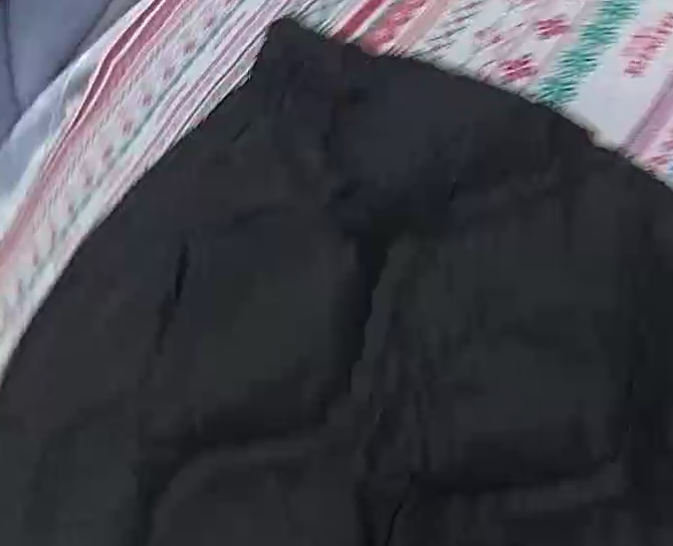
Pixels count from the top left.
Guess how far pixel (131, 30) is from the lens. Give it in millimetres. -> It's roughly 579 millimetres from the lens.
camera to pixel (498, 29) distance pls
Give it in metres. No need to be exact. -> That's 0.28 metres.
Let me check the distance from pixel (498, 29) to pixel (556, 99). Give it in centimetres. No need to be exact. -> Close to 6 centimetres.
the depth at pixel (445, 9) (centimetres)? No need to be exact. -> Maybe 31 centimetres.
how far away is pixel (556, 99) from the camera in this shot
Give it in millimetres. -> Somewhere near 242 millimetres.
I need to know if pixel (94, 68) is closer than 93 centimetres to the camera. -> yes
